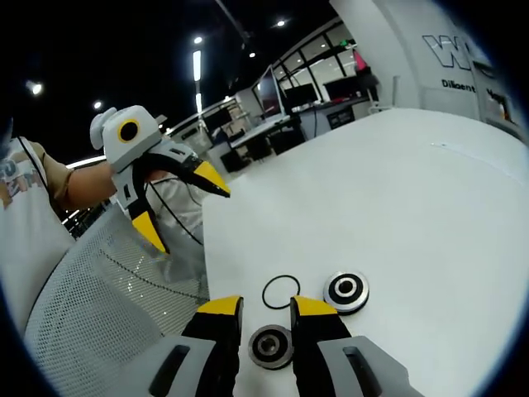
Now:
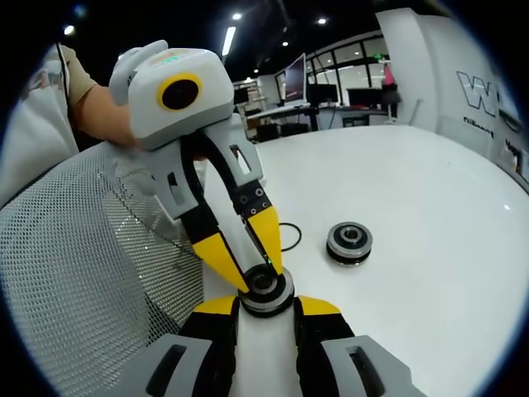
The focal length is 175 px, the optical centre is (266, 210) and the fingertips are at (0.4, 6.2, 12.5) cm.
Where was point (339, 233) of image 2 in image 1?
[333, 288]
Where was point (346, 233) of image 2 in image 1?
[341, 287]
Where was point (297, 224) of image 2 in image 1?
[294, 274]
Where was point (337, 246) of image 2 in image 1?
[334, 304]
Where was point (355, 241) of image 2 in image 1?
[351, 293]
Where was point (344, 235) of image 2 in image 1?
[339, 290]
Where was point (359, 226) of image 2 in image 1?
[355, 273]
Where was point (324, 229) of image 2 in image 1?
[321, 274]
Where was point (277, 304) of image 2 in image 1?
[283, 362]
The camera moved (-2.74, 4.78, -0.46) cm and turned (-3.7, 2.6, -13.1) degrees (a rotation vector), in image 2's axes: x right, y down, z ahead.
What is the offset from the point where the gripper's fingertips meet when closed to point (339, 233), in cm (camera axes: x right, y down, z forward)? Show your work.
Same point in image 1: (333, 288)
Lens distortion: too large to triangulate
Depth by eye: about 14.6 cm
Right of the camera: about 6.5 cm
Down from the camera: about 2.1 cm
From the fingertips = (right, down, depth) - fingertips = (6.5, 2.1, 14.6) - (0.4, 6.2, 12.5) = (6.1, -4.1, 2.1) cm
Between the fingers? no
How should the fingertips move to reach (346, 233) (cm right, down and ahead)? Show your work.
Same point in image 1: (341, 287)
Lens distortion: too large to triangulate
Depth by eye: about 14.4 cm
Right of the camera: about 7.2 cm
Down from the camera: about 2.1 cm
From the fingertips = (right, down, depth) - fingertips = (7.2, 2.1, 14.4) - (0.4, 6.2, 12.5) = (6.8, -4.1, 1.9) cm
Between the fingers? no
